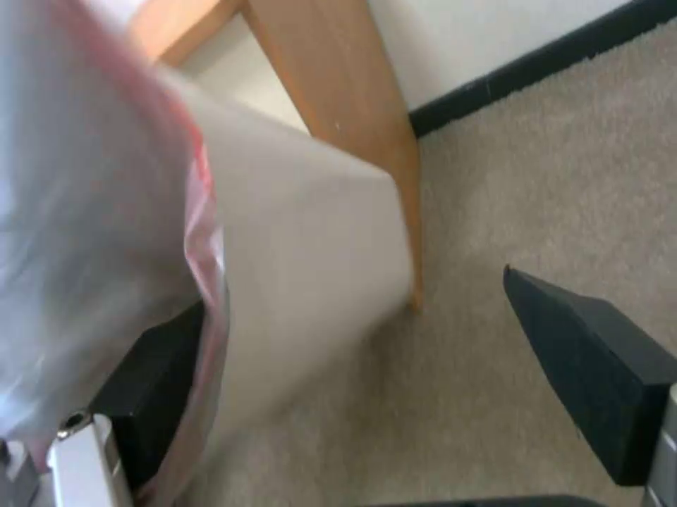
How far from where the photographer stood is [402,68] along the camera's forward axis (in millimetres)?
650

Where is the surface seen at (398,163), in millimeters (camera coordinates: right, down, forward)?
(100, -114, 577)

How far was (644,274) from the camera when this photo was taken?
426 millimetres

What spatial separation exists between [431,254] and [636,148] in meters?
0.31

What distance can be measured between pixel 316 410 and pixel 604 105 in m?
0.60

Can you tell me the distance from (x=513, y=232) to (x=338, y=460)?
38.0 cm

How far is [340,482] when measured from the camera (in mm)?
506

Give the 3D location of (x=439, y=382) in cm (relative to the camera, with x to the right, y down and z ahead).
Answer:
(14.6, 13.8, 49.4)

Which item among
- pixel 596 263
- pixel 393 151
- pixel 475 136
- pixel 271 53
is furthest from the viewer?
pixel 475 136

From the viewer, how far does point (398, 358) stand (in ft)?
1.78

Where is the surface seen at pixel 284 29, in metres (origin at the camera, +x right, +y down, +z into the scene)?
(-0.051, -0.158, 0.320)

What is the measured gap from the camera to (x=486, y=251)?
54.6 centimetres

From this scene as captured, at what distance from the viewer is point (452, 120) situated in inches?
27.43

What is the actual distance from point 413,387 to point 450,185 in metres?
0.29

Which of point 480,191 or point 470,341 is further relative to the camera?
point 480,191

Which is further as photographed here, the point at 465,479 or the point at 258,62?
the point at 465,479

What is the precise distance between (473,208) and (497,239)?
0.212ft

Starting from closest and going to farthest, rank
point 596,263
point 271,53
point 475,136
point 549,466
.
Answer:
point 271,53 < point 549,466 < point 596,263 < point 475,136

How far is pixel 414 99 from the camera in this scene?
691 millimetres

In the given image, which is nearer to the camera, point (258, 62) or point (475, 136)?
point (258, 62)

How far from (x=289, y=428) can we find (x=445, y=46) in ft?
1.90

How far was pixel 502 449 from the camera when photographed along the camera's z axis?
1.382 ft

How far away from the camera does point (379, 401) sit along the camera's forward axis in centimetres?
52.8
